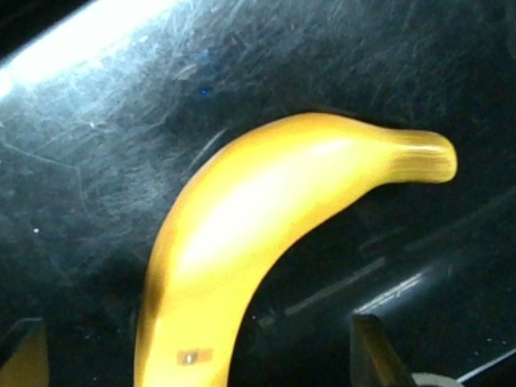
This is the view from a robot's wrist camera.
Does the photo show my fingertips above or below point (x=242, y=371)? above
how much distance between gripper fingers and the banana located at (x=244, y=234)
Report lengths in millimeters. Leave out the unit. 33
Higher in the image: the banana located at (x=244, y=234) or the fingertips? the banana located at (x=244, y=234)
